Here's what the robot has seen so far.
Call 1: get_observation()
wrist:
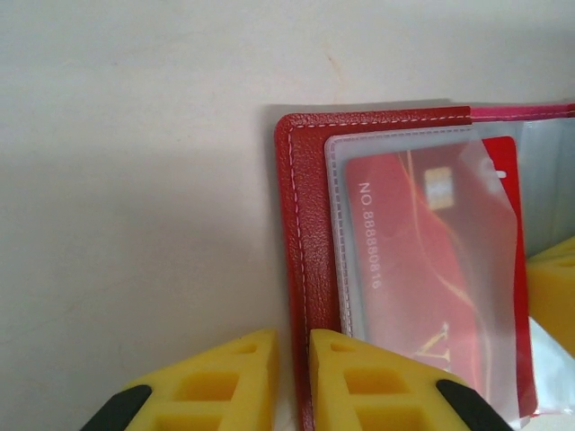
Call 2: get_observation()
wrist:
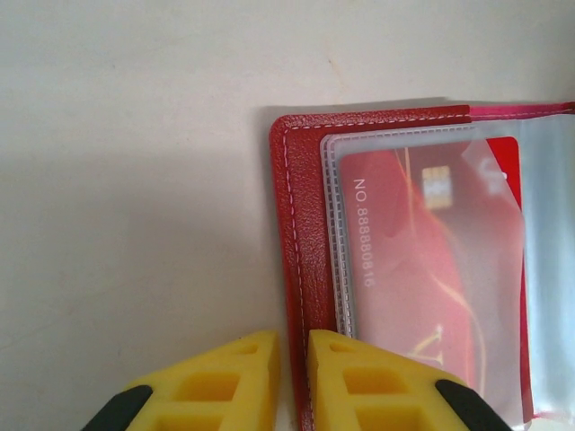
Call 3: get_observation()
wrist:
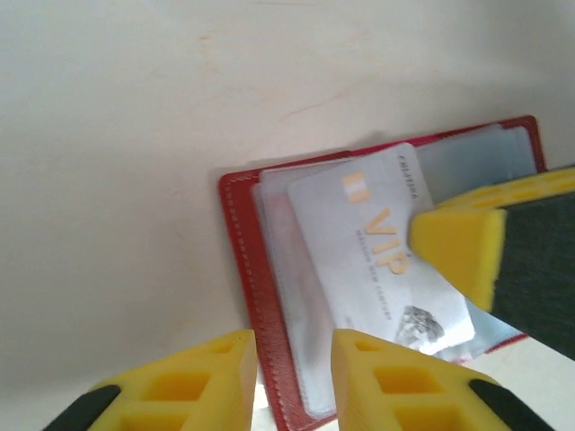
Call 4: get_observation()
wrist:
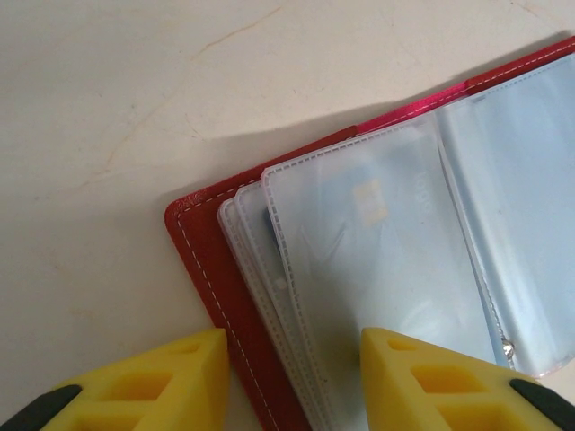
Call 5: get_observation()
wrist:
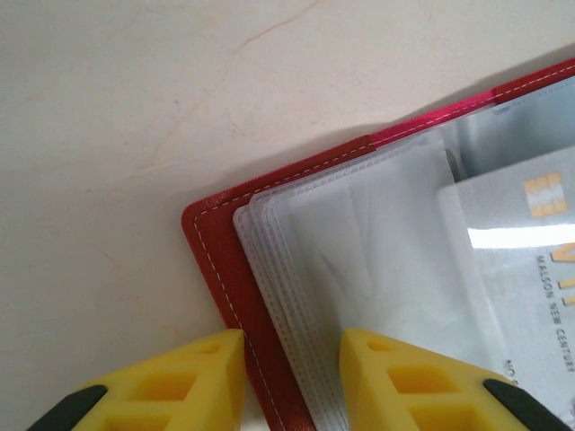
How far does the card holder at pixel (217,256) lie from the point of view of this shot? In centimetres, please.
9.2
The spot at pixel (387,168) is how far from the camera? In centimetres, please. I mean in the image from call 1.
9.0
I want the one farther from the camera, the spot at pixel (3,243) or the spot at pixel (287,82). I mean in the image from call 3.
spot at pixel (287,82)
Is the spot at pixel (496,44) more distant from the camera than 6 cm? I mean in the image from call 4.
Yep
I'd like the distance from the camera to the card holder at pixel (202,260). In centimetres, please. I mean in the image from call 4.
9.1
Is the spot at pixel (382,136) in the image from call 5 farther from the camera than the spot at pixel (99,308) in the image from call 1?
Yep
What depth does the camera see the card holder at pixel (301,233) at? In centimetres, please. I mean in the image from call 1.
8.8
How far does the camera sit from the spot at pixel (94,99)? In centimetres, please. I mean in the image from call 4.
8.5
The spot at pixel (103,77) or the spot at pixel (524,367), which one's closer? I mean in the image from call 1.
spot at pixel (103,77)
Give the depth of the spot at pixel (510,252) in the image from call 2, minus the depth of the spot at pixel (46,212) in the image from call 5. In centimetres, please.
2.0
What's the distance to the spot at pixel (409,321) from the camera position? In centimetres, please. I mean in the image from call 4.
10.0
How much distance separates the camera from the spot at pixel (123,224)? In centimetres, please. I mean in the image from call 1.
8.1
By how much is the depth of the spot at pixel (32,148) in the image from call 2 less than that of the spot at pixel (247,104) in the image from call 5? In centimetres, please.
2.0
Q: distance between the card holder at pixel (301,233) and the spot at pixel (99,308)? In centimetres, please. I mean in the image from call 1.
5.0
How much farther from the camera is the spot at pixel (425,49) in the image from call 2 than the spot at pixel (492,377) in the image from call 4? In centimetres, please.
3.6
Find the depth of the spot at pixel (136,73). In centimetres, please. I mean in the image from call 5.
8.7
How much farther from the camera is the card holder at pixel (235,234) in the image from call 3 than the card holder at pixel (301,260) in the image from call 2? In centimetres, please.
5.0
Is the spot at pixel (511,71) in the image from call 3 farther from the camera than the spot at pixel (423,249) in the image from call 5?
Yep
